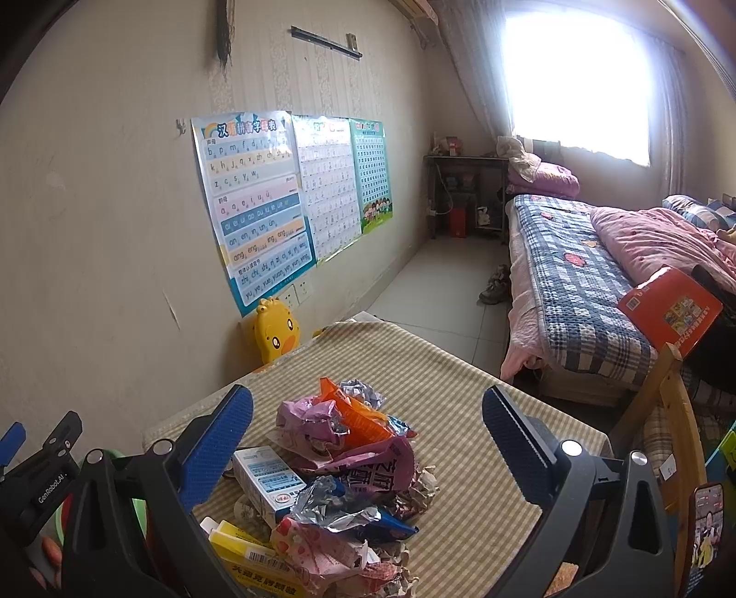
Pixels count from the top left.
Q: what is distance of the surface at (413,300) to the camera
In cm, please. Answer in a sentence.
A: The distance from the camera to the surface at (413,300) is 154.9 cm.
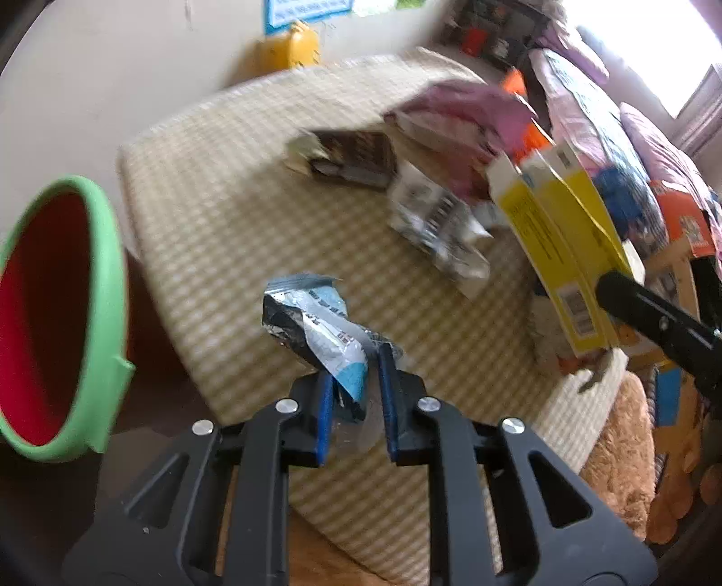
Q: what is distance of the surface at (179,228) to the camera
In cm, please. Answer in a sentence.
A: The distance from the camera to the surface at (179,228) is 16.6 cm.
